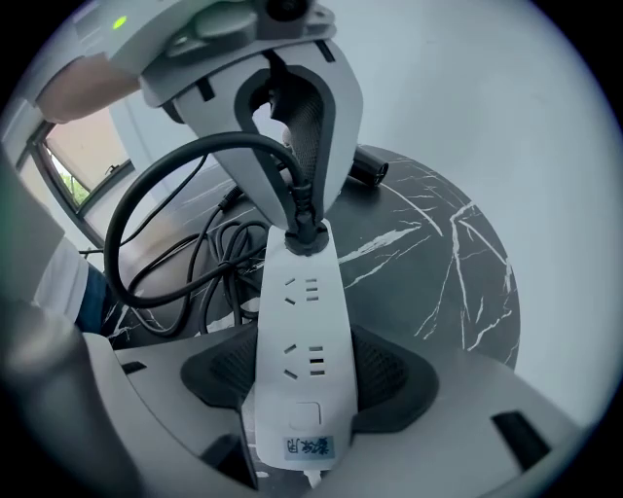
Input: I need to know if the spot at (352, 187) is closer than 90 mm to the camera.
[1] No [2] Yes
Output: 1
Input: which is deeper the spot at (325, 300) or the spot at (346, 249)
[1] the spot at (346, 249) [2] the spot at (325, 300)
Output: 1
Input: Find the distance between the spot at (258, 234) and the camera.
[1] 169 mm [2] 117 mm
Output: 1
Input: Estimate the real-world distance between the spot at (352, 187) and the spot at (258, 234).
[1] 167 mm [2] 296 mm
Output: 1
